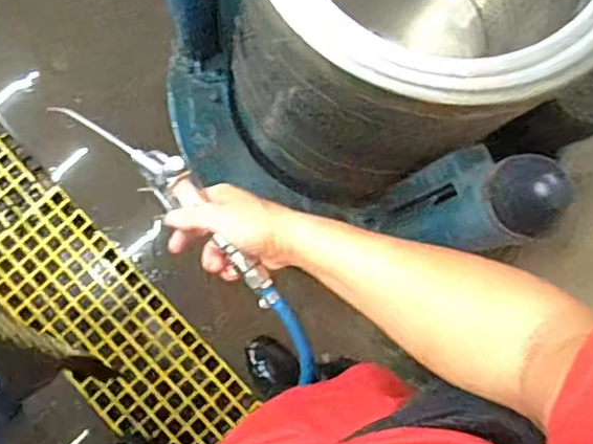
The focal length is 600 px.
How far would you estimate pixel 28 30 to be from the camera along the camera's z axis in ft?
4.97

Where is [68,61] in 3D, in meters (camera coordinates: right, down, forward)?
(-0.620, -0.436, 1.534)

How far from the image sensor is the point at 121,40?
5.105 feet

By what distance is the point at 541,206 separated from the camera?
2.256ft

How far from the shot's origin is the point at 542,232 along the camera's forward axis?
702 mm

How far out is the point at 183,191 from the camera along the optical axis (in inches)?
21.95

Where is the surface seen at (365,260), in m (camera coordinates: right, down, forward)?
(0.052, 0.028, 0.492)

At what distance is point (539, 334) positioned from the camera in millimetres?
401

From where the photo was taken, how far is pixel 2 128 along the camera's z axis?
4.613 ft

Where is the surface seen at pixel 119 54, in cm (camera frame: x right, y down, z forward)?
(-48.4, -45.6, 155.5)

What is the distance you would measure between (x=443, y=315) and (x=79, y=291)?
0.35 m

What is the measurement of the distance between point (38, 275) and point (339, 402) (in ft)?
1.06

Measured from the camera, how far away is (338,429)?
0.46 metres

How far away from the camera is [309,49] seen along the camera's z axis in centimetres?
67.9

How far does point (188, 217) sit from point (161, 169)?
0.177 ft

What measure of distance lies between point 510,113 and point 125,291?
48.4 centimetres
